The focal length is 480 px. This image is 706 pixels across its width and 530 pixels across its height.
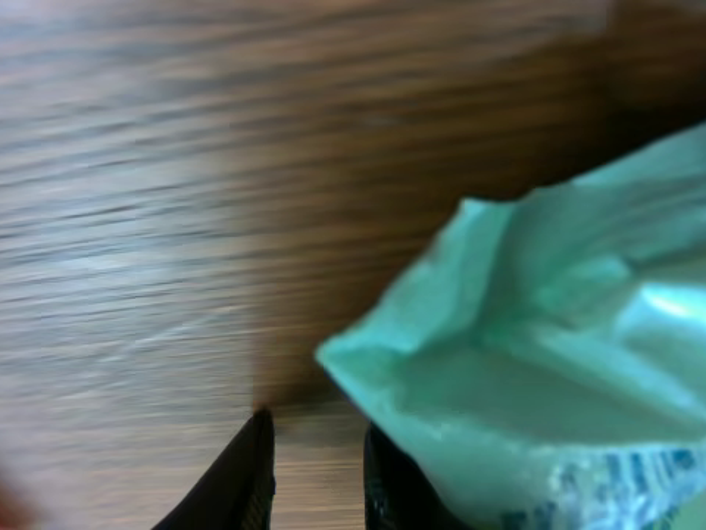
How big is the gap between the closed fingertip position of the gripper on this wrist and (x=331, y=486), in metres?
0.029

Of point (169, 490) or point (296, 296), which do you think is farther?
point (169, 490)

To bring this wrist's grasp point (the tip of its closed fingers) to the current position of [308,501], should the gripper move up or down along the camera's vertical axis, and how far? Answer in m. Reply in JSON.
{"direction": "down", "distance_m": 0.026}

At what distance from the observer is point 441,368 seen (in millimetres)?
67

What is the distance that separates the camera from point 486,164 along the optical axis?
0.054 metres

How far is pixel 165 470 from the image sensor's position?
107 mm

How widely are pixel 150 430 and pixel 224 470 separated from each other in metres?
0.035

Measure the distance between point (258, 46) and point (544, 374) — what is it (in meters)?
0.053

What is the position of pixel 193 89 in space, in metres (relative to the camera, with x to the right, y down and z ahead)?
(-0.016, -0.018, 0.047)

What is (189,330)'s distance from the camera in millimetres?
73

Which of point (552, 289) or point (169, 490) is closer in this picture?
point (552, 289)

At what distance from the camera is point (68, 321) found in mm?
70

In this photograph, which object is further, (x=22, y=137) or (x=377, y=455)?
(x=377, y=455)

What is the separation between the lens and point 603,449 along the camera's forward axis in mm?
65

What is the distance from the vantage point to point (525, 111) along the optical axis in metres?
0.050

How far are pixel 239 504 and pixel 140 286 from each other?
0.108 ft

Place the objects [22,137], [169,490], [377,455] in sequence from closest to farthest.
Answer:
[22,137], [377,455], [169,490]

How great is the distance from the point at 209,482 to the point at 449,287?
0.042 metres

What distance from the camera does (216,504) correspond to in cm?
5.9

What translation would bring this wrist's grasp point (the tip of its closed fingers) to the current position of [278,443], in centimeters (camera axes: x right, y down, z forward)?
(-0.9, 0.3, 0.5)

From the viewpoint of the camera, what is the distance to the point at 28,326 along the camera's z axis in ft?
0.232

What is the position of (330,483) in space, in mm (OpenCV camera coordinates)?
(-6, 53, 115)

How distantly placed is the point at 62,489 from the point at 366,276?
4.08 inches

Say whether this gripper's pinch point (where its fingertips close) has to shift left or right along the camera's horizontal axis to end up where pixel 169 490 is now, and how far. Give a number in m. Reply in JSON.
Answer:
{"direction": "left", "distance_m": 0.039}

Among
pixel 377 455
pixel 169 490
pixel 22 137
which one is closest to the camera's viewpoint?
pixel 22 137

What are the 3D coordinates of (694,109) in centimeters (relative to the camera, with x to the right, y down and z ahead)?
(3.4, -1.6, 5.0)
